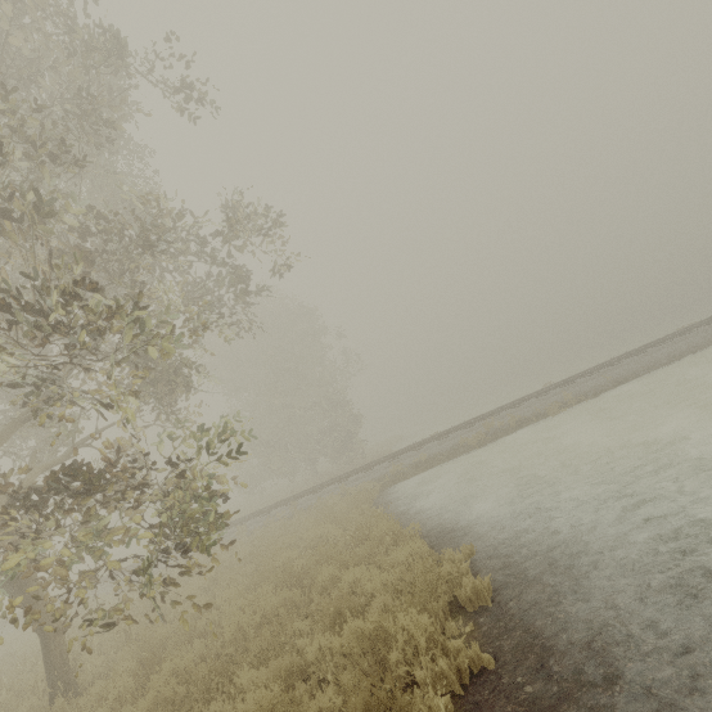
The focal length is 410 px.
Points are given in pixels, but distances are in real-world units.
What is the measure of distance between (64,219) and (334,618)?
7.13 metres

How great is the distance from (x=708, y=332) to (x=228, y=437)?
24725 millimetres

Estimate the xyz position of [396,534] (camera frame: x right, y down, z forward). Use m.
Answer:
(0.87, 3.94, 9.05)

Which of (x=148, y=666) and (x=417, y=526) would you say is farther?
(x=417, y=526)

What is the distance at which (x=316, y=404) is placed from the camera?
29.2 m

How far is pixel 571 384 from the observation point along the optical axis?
21281 mm

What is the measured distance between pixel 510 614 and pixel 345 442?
81.2 ft

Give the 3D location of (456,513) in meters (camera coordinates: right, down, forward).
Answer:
(2.49, 3.94, 10.30)

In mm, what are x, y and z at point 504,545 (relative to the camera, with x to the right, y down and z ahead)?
(2582, 3331, 7248)

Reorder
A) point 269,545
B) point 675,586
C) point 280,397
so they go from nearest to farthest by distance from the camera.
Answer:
1. point 675,586
2. point 269,545
3. point 280,397

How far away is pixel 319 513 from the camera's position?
595 inches

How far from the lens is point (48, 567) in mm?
4429

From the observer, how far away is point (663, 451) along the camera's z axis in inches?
360

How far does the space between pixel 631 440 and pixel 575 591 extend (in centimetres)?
760

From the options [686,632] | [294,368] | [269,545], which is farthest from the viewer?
[294,368]

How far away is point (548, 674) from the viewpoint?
3.94 meters

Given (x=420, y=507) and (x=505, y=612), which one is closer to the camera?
(x=505, y=612)

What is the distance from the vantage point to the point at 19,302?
14.1 feet

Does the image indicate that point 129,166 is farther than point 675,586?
Yes

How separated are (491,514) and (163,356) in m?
7.67

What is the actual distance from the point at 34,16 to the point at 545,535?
502 inches

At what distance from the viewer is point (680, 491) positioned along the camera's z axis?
6806mm
